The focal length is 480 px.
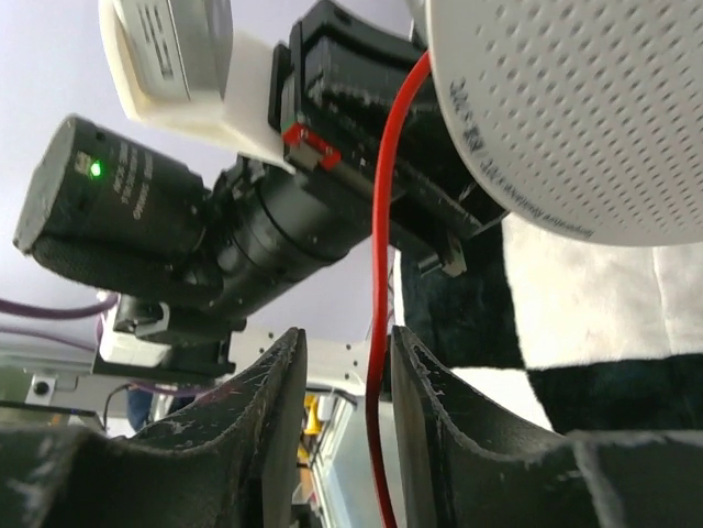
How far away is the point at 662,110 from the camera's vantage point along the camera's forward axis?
0.357 ft

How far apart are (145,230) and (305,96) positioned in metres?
0.091

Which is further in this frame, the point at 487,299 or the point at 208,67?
the point at 487,299

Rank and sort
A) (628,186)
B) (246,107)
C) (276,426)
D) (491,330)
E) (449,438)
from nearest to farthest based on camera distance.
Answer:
(449,438) → (276,426) → (628,186) → (246,107) → (491,330)

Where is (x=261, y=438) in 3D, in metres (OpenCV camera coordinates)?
(-0.015, 0.029, 0.079)

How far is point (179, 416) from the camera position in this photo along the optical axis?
8.0cm

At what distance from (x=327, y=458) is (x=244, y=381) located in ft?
3.541

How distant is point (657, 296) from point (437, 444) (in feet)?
1.039

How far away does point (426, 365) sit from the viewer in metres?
0.106

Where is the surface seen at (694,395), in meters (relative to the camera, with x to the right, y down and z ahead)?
(0.224, 0.086, 0.301)

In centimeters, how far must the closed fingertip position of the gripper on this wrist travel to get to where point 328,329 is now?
57.6

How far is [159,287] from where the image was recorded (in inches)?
8.46

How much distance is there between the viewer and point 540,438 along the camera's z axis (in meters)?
0.067

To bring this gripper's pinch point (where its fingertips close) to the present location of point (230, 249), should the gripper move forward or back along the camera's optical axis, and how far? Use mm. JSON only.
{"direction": "forward", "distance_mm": 69}

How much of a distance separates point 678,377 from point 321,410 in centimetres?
91.0

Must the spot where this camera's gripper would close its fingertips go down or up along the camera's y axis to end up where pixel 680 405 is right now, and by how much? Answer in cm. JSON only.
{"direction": "down", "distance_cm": 7.0}

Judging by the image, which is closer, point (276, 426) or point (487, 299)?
point (276, 426)

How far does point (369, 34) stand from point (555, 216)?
90mm

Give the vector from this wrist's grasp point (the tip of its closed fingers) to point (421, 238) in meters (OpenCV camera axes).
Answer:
(0.028, -0.032, 0.038)

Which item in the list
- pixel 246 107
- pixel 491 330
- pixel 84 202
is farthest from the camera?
pixel 491 330

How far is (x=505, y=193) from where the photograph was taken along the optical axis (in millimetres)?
132

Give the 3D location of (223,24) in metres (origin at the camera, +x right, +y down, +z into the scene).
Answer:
(-0.036, -0.067, 0.135)

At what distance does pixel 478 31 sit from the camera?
93mm

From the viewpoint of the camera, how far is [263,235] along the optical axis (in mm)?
206

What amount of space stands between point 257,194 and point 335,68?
7.2 cm

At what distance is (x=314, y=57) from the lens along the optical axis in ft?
0.500

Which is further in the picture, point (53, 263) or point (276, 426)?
point (53, 263)
